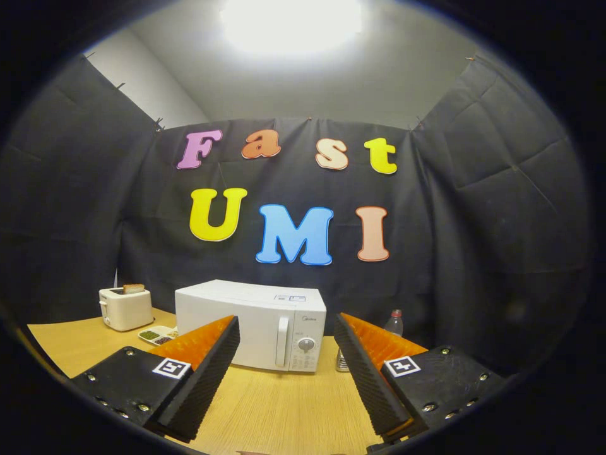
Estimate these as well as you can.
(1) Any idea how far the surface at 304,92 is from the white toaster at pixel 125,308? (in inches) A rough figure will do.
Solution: 103 in
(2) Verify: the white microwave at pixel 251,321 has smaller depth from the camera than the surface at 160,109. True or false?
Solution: true
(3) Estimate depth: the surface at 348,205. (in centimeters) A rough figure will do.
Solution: 96 cm
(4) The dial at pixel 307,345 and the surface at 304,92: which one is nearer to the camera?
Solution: the dial at pixel 307,345
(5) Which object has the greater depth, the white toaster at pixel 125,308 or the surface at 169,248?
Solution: the surface at 169,248
